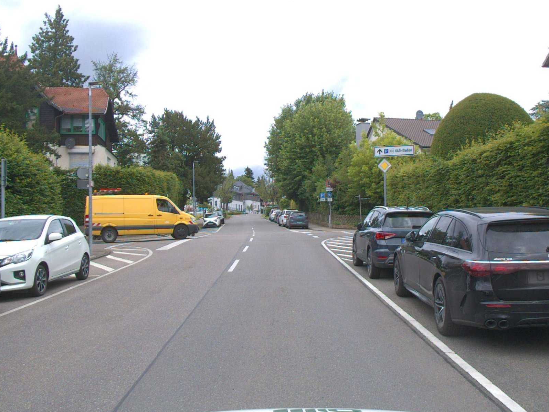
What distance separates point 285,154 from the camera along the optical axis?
2537 inches

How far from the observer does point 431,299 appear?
771cm

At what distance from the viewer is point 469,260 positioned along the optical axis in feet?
19.9

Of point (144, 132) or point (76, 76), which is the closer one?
point (76, 76)

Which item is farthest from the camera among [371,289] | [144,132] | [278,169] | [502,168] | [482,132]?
[278,169]

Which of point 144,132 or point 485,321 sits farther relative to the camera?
point 144,132

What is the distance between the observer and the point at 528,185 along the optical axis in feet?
38.3

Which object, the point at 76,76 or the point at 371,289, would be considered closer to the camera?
the point at 371,289

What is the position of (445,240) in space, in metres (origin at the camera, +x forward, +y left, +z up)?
(7.39, -2.30, -0.45)

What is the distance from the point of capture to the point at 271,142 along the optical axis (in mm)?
68487

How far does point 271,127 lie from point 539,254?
221 ft

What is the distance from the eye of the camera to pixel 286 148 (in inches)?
2615

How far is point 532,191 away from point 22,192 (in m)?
15.2

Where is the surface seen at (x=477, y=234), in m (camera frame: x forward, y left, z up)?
(6.48, -2.38, -0.32)

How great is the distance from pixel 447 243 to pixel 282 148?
191ft

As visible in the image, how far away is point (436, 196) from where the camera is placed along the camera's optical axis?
735 inches

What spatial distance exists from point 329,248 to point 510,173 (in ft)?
28.6

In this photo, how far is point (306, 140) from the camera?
63.9 meters

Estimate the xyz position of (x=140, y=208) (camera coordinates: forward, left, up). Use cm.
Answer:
(2925, 701, -14)

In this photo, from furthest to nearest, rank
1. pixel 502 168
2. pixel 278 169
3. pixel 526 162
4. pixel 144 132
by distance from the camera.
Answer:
1. pixel 278 169
2. pixel 144 132
3. pixel 502 168
4. pixel 526 162

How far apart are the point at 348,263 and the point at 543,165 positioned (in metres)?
5.75

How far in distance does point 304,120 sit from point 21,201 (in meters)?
49.6

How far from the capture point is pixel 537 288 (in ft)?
17.3
